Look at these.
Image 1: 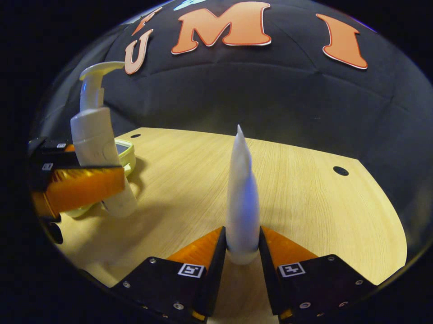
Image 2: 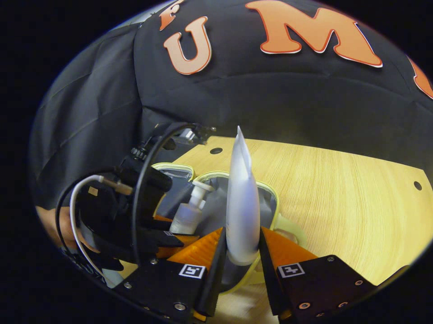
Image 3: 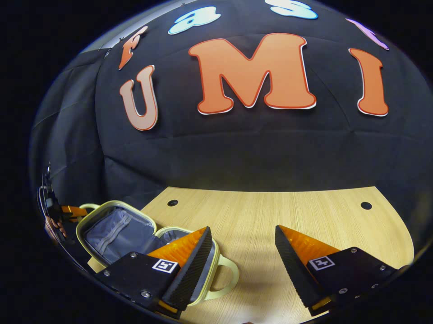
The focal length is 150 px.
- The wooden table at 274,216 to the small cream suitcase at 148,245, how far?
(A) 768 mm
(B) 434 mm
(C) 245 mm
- (B)
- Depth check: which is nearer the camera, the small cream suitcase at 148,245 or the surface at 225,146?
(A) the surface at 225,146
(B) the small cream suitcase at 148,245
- (B)
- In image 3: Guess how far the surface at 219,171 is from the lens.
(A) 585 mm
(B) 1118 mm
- (A)
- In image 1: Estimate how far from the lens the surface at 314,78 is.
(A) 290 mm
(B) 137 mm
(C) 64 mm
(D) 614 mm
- (A)
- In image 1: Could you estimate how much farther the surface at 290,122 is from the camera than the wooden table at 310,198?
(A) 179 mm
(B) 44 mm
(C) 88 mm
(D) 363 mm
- (A)
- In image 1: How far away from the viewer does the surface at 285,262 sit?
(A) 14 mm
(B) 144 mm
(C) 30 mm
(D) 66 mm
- (D)
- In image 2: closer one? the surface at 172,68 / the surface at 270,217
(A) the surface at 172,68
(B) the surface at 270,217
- (B)
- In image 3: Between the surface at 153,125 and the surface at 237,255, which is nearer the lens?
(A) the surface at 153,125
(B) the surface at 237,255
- (B)
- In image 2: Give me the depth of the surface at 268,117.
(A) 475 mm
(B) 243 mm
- (A)
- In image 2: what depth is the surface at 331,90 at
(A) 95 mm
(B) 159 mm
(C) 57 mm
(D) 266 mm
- (D)
